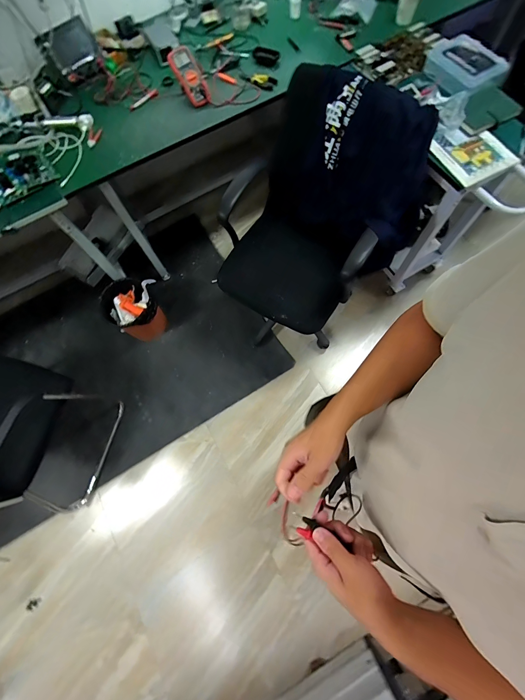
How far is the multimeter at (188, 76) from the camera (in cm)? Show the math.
Endpoints: (174, 48), (206, 105)
True span ≈ 23.7 cm
Span in the image = √((206 - 174)² + (105 - 48)²) = 65 px
Focal length ≈ 300 px
Distance = focal length · true span / span in the image = 300 · 23.7 / 65 = 109.4 cm
